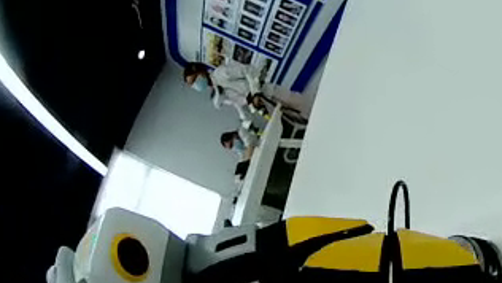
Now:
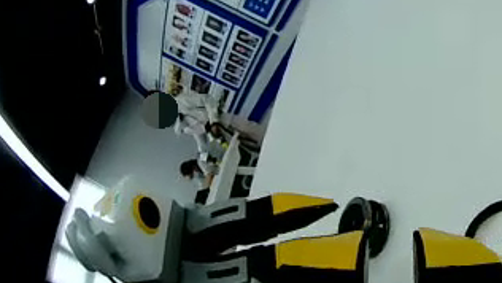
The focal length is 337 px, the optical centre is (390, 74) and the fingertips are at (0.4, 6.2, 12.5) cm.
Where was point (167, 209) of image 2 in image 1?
[161, 246]
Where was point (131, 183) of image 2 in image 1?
[111, 221]
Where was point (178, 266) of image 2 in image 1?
out of view
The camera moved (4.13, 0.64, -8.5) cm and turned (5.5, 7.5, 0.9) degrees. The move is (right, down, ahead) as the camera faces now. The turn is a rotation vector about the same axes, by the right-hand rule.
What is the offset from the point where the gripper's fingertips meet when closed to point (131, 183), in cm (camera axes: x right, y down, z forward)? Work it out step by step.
Match in image 1: (111, 221)
Lens distortion: too large to triangulate
Depth by eye ≈ 18.2 cm
Right of the camera ≈ -19.0 cm
Down from the camera ≈ 8.0 cm
From the fingertips = (right, down, depth) - fingertips = (-19.0, 8.0, 18.2) - (0.4, 6.2, 12.5) = (-19.4, 1.8, 5.7) cm
If I closed now, would that point be between the fingertips? no
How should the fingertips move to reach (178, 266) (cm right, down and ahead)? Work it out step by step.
Match in image 1: out of view, so can't triangulate
Depth by eye ≈ 18.0 cm
Right of the camera ≈ -15.5 cm
Down from the camera ≈ 14.0 cm
From the fingertips = (right, down, depth) - fingertips = (-15.5, 14.0, 18.0) - (0.4, 6.2, 12.5) = (-15.9, 7.8, 5.5) cm
If I closed now, would that point be between the fingertips? no
